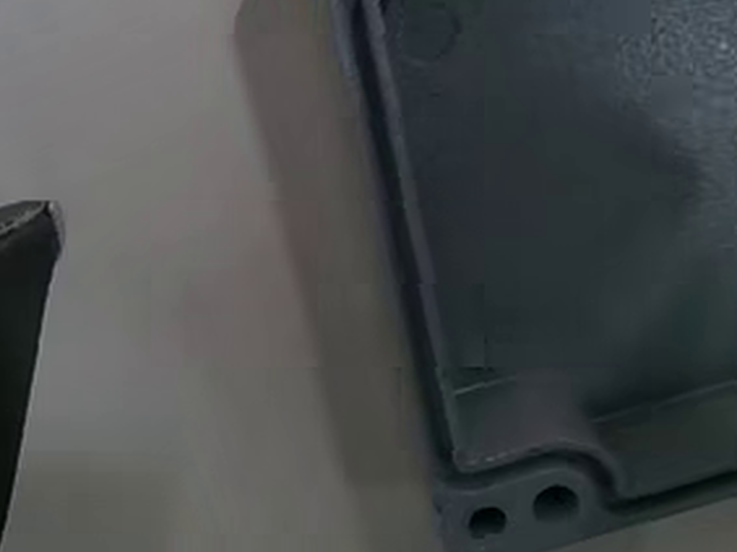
Q1. What distance separates pixel x=110, y=108 from the camera? Measure in m. Leave out the unit.
A1. 0.102

Q2. Depth to pixel x=61, y=248, please. Measure in m. Leave out the unit.
A2. 0.100

Q3. What's the depth to pixel x=321, y=92? Measure in m. Leave out the unit.
A3. 0.104

